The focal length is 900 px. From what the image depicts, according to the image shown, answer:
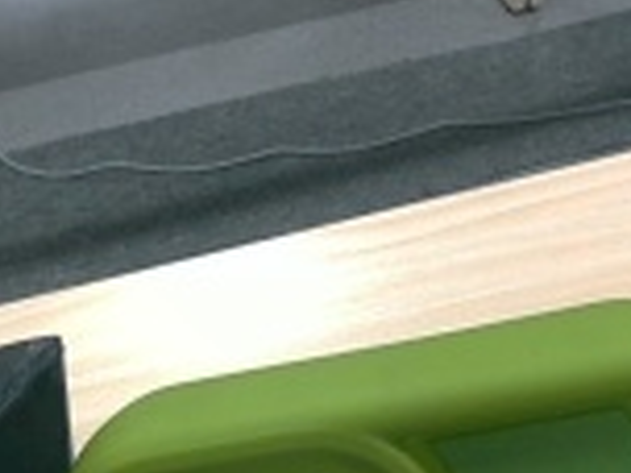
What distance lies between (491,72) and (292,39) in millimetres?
385

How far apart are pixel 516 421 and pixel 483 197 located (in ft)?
0.944

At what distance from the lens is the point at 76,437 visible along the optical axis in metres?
0.295

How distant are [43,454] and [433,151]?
136.1 centimetres

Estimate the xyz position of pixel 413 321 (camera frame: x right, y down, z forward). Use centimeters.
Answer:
(3.5, 3.1, 31.9)

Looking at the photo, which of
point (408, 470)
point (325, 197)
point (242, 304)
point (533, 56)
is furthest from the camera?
point (533, 56)

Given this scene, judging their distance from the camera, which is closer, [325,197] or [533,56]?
[325,197]

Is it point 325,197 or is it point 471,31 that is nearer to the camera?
point 325,197

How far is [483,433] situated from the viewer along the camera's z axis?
0.085m

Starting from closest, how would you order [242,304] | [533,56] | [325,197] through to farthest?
1. [242,304]
2. [325,197]
3. [533,56]

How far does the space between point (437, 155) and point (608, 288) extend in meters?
1.111

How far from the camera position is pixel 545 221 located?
1.148 ft

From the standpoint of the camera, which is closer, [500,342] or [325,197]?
[500,342]

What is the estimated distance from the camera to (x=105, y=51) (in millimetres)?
1763

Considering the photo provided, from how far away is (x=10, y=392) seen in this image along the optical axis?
0.085 m

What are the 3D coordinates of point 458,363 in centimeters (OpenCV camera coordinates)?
(1.4, 1.2, 8.6)

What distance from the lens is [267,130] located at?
1516mm

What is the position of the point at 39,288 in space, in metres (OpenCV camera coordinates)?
(-0.397, 0.077, 1.306)

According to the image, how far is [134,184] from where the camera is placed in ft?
4.767

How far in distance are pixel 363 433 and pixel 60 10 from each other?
6.430 ft

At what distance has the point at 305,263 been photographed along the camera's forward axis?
349 mm

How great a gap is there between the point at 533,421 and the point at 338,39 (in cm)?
165.9

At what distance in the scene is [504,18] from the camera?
1688 millimetres
